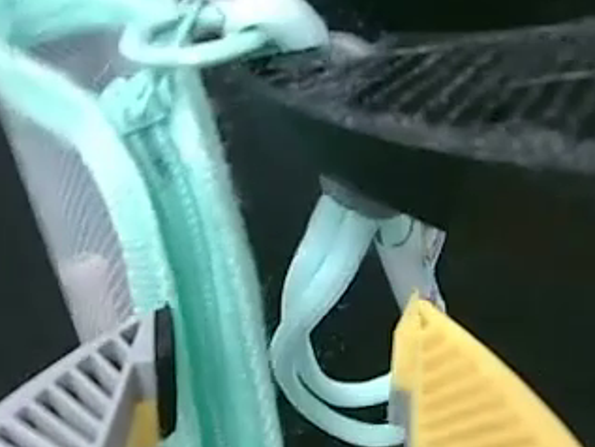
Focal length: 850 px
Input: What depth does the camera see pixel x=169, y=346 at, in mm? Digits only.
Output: 119
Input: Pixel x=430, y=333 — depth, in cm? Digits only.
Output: 12.0
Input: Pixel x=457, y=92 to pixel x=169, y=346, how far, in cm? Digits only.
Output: 5.2
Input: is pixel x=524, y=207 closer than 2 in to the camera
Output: no
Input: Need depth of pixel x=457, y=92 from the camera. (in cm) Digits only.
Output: 10.4
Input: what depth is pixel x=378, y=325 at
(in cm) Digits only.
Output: 39.0
